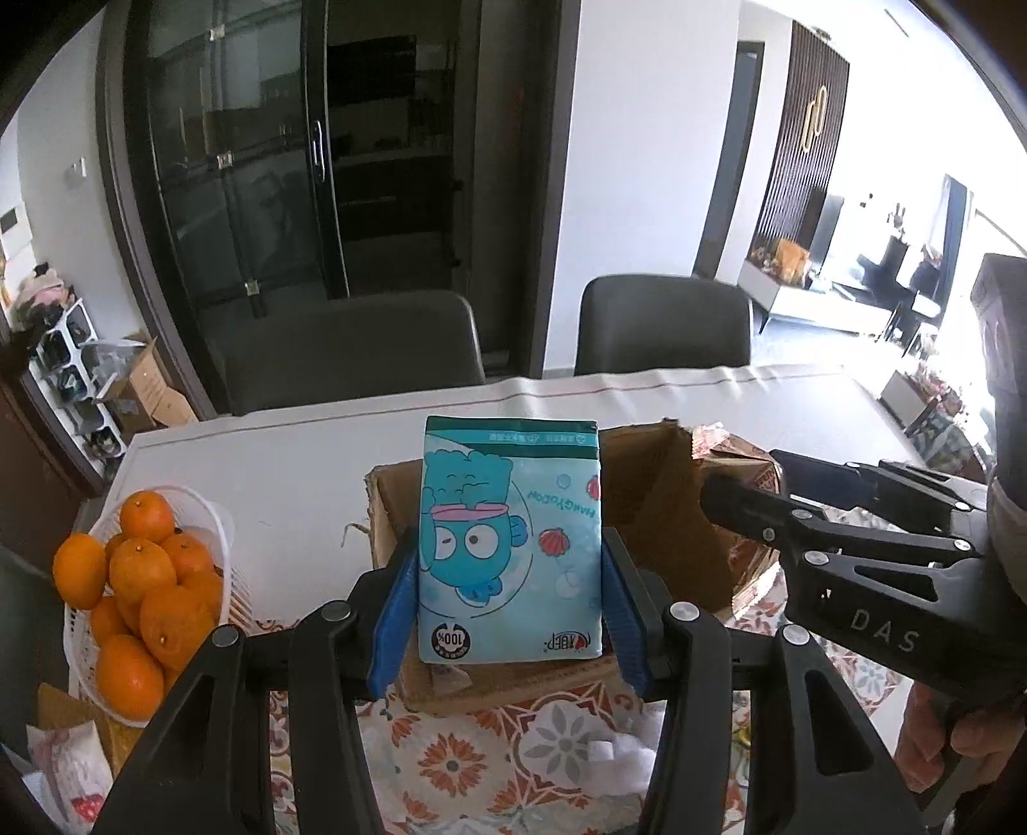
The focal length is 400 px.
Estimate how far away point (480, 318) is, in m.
1.661
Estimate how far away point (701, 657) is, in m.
0.060
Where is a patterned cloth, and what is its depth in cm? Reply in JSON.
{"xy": [504, 769], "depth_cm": 23.2}
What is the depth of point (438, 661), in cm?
9.5
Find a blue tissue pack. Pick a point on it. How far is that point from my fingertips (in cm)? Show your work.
Where the fingertips would meet: at (508, 540), depth ≈ 13.1 cm
Blue tissue pack: at (511, 523), depth ≈ 10.6 cm
Forward = object depth − fingertip depth = 10.6 − 13.1 = -2.5 cm
Right of the fingertips ≈ 0.1 cm
Down from the fingertips ≈ -1.1 cm
Total distance = √(forward² + right² + down²) = √((-2.5)² + 0.1² + (-1.1)²) = 2.7 cm
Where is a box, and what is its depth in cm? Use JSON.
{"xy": [650, 467], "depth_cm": 32.0}
